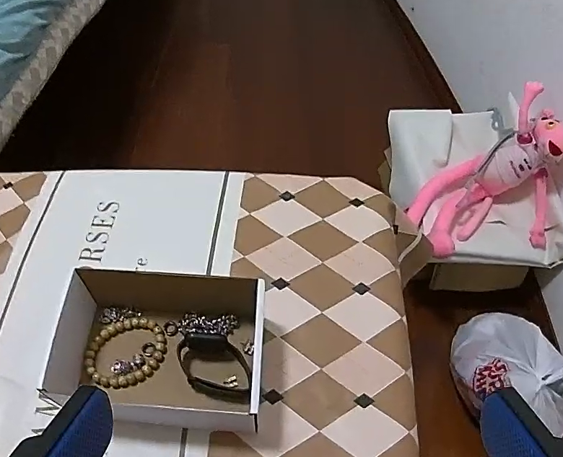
Q1. Point (385, 115) and point (562, 86): which is further from the camera?
A1. point (385, 115)

Q2. Guess how far point (211, 239) is from the lens.
A2. 48.5 centimeters

Q3. How far off is point (317, 137) from point (385, 115)?
A3. 25.8 centimeters

Q4. Depth difference? point (224, 112) vs. point (169, 231).
A4. 87.2 centimeters

Q5. What distance separates point (159, 264) from the camera?
A5. 46.0 centimeters

